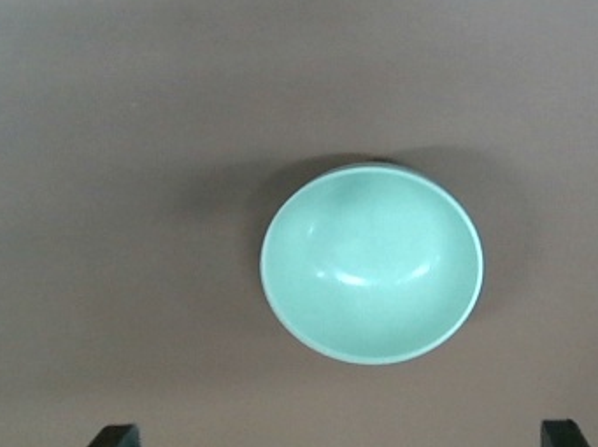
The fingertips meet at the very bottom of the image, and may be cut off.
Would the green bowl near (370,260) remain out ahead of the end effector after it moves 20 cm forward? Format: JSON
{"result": true}
